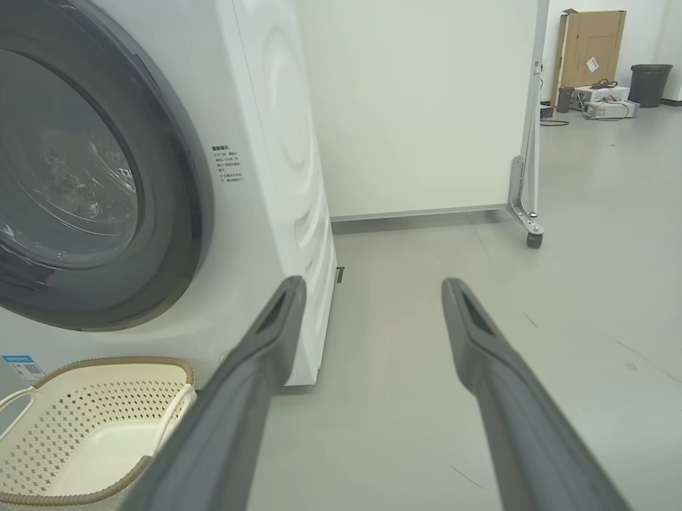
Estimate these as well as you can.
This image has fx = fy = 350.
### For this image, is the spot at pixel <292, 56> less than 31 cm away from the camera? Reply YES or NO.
NO

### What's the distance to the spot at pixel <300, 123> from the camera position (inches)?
That's 25.5 in.

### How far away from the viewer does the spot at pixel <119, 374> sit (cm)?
58.4 cm.

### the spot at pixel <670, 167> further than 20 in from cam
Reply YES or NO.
YES

